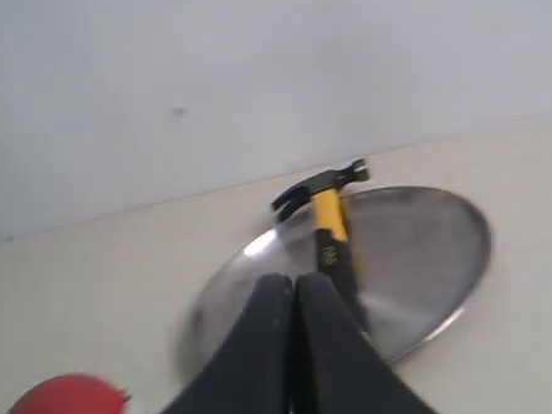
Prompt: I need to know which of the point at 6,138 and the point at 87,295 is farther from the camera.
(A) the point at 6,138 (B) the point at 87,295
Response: (A)

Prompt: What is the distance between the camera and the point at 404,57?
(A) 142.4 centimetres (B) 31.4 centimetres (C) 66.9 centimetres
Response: (C)

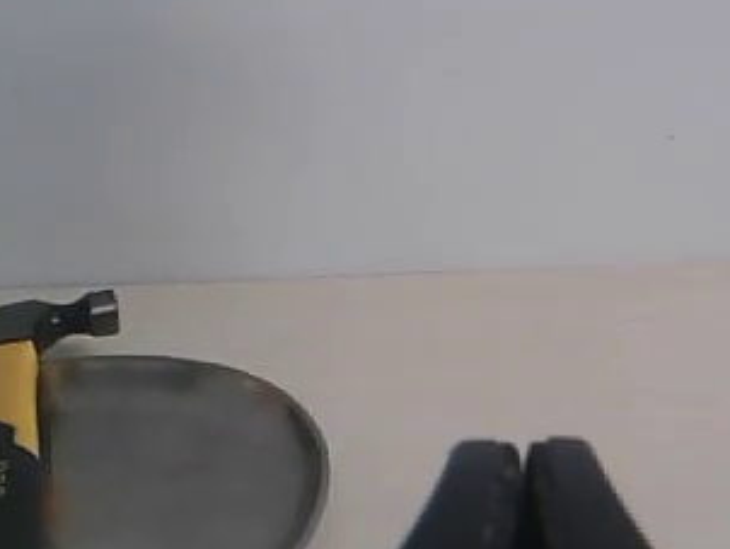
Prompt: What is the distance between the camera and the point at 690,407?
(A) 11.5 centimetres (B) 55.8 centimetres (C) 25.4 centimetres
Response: (B)

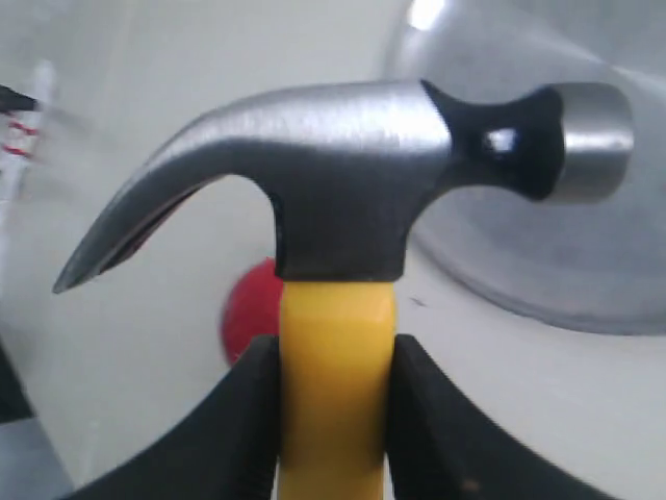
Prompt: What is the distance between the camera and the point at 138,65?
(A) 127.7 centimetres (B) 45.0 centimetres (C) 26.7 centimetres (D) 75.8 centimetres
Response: (D)

